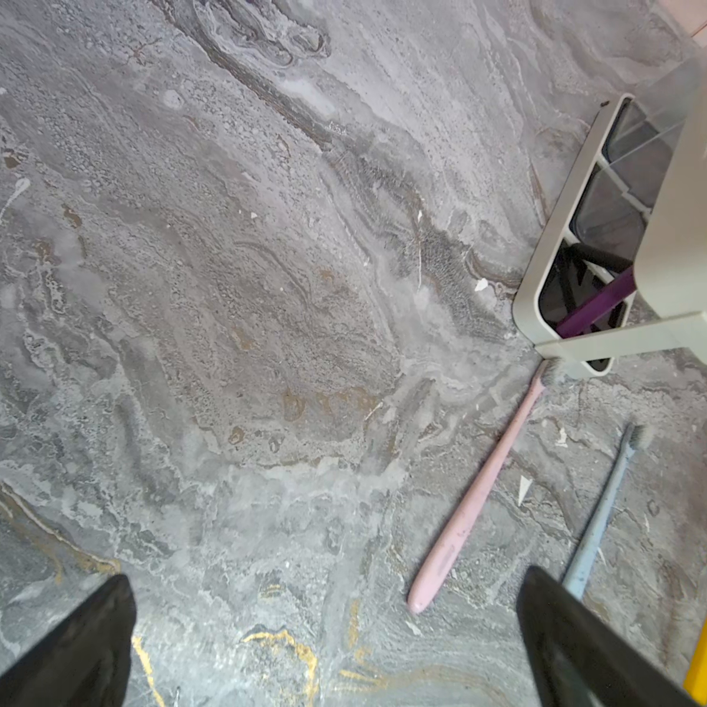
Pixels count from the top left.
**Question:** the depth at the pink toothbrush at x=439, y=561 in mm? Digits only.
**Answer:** 228

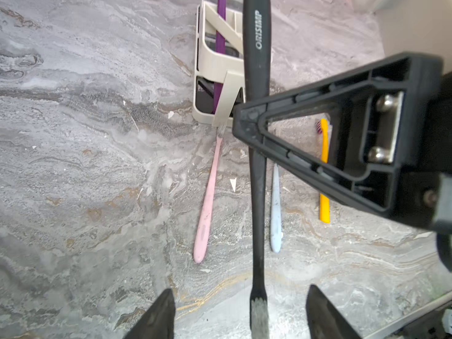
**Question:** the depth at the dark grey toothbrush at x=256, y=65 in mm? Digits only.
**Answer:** 100

